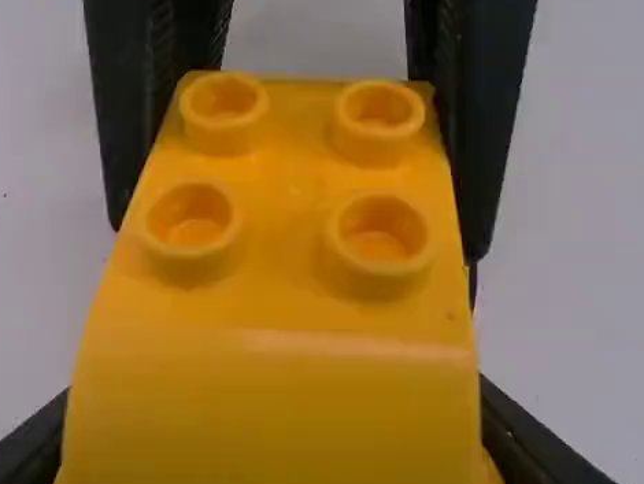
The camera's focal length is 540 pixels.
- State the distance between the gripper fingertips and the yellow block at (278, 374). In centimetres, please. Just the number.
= 5.0
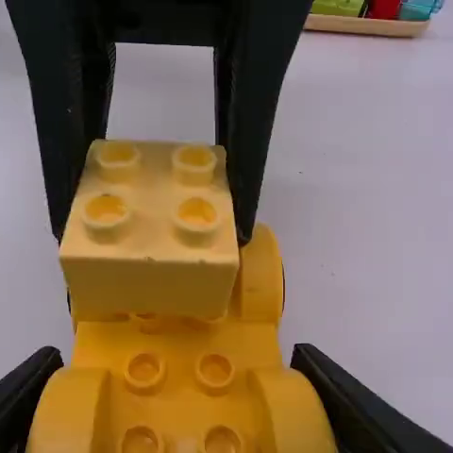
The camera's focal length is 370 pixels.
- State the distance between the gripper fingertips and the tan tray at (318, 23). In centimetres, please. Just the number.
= 37.0
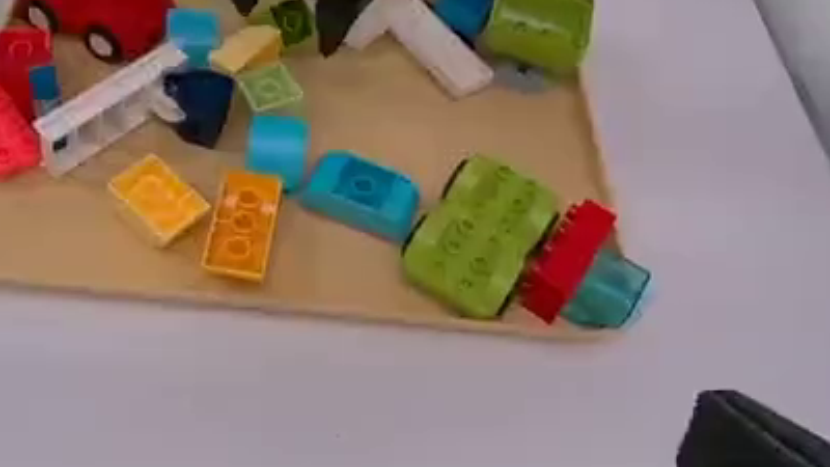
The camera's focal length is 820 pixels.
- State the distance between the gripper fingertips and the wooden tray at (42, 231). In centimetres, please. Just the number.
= 36.8
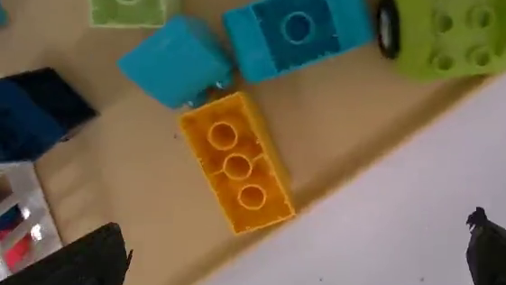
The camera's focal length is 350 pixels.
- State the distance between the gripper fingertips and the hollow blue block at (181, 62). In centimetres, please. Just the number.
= 8.7
